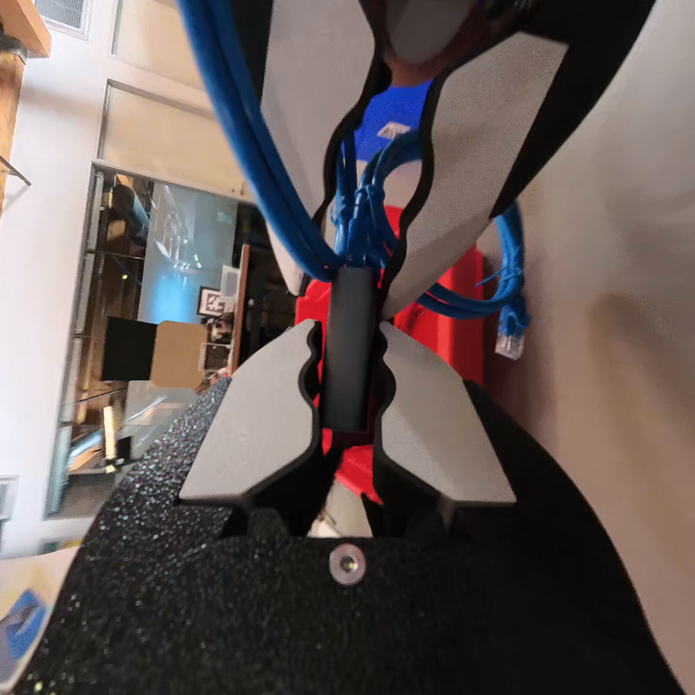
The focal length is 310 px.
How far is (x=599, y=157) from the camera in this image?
19.3cm

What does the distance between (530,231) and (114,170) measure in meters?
4.539

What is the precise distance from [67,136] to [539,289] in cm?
482.9

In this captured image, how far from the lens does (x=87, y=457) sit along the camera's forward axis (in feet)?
12.298

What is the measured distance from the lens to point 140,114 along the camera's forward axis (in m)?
3.540

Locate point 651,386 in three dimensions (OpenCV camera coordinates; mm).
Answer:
(154, 20, 160)

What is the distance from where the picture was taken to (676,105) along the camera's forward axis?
0.161 m

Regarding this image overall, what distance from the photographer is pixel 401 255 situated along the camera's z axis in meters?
0.109

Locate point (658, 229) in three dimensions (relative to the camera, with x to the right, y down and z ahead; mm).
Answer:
(162, -62, 164)

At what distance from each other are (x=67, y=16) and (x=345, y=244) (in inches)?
217.66

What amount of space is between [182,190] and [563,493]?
14.992 ft

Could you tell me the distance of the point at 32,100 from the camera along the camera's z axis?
3.134 meters

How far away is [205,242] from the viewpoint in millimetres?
3781

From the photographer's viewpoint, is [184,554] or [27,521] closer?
[184,554]

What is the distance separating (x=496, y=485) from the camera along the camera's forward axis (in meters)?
0.066

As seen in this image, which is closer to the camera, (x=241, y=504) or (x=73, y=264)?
(x=241, y=504)

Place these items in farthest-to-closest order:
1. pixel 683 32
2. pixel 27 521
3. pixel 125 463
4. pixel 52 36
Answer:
pixel 52 36
pixel 27 521
pixel 125 463
pixel 683 32

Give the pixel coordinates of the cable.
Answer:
(262, 169)
